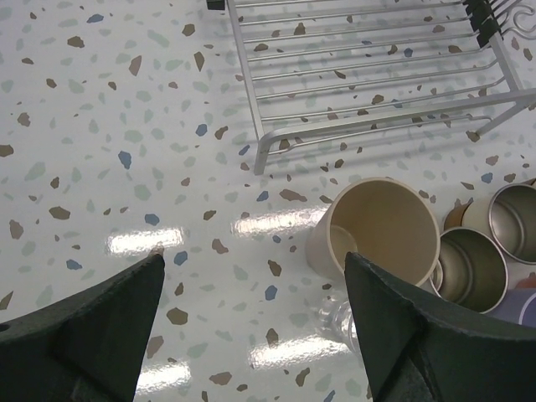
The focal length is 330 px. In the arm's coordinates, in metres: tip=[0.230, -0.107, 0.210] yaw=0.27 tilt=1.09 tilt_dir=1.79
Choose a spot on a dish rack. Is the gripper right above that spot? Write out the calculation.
Dish rack: at (333, 70)
Spot straight below the gripper: (243, 273)
Gap right in the picture ≈ 0.108 m
Gap up in the picture ≈ 0.252 m
Picture right, in the arm's axes = (cos(yaw), sin(yaw)) = (cos(0.27), sin(0.27)) = (0.964, 0.267)
Picture up, in the arm's axes = (-sin(yaw), cos(yaw)) = (-0.267, 0.964)
Move = gap right · picture right + gap up · picture up = 0.108 · (0.964, 0.267) + 0.252 · (-0.267, 0.964) = (0.037, 0.272) m
Goal = tip + move = (0.230, -0.107) + (0.037, 0.272) = (0.267, 0.165) m
Distance to move = √(0.037² + 0.272²) = 0.275 m
Lined up (within 0.02 m)? 0.275 ≥ 0.02, so no
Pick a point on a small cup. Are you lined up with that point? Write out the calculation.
Small cup: at (505, 215)
Spot straight below the gripper: (243, 273)
Gap right in the picture ≈ 0.288 m
Gap up in the picture ≈ 0.063 m
Picture right, in the arm's axes = (cos(yaw), sin(yaw)) = (cos(0.27), sin(0.27)) = (0.964, 0.267)
Picture up, in the arm's axes = (-sin(yaw), cos(yaw)) = (-0.267, 0.964)
Move = gap right · picture right + gap up · picture up = 0.288 · (0.964, 0.267) + 0.063 · (-0.267, 0.964) = (0.261, 0.138) m
Goal = tip + move = (0.230, -0.107) + (0.261, 0.138) = (0.491, 0.031) m
Distance to move = √(0.261² + 0.138²) = 0.295 m
Lined up (within 0.02 m)? 0.295 ≥ 0.02, so no
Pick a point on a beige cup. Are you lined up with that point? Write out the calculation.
Beige cup: at (378, 218)
Spot straight below the gripper: (243, 273)
Gap right in the picture ≈ 0.120 m
Gap up in the picture ≈ 0.048 m
Picture right, in the arm's axes = (cos(yaw), sin(yaw)) = (cos(0.27), sin(0.27)) = (0.964, 0.267)
Picture up, in the arm's axes = (-sin(yaw), cos(yaw)) = (-0.267, 0.964)
Move = gap right · picture right + gap up · picture up = 0.120 · (0.964, 0.267) + 0.048 · (-0.267, 0.964) = (0.103, 0.078) m
Goal = tip + move = (0.230, -0.107) + (0.103, 0.078) = (0.333, -0.029) m
Distance to move = √(0.103² + 0.078²) = 0.129 m
Lined up (within 0.02 m)? 0.129 ≥ 0.02, so no
